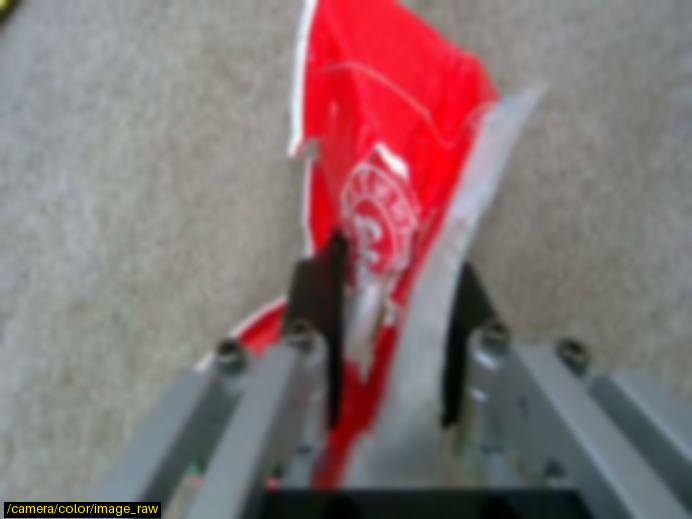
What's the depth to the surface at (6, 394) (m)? 0.153 m.
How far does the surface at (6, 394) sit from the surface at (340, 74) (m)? 0.176 m.
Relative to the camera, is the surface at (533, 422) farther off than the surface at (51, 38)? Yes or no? No.
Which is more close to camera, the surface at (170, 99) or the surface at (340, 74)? The surface at (340, 74).
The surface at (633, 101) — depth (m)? 0.150 m.
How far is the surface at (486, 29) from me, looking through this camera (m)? 0.167 m.
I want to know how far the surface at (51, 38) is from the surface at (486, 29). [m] 0.242 m.
